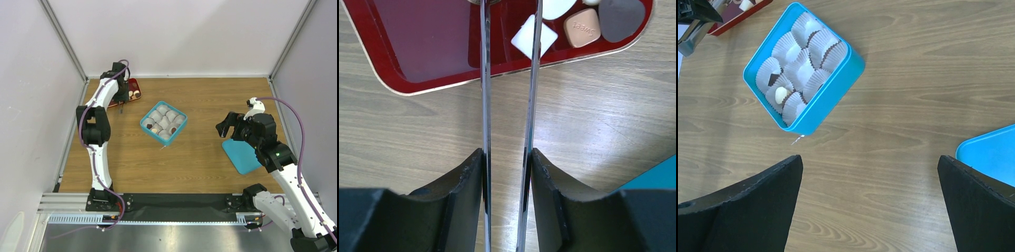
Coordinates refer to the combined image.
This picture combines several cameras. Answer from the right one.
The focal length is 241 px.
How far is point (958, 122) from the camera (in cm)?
33.5
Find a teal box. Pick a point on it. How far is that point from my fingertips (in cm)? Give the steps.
Where the fingertips would meet: at (866, 173), depth ~ 14.9 cm
Teal box: at (832, 89), depth ~ 39.3 cm
Forward = object depth - fingertip depth = 39.3 - 14.9 = 24.4 cm
Right of the fingertips ~ -5.8 cm
Down from the fingertips ~ -11.0 cm
Total distance = sqrt(forward**2 + right**2 + down**2) = sqrt(24.4**2 + (-5.8)**2 + (-11.0)**2) = 27.4 cm
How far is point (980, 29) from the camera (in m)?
0.34
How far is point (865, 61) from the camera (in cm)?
41.0
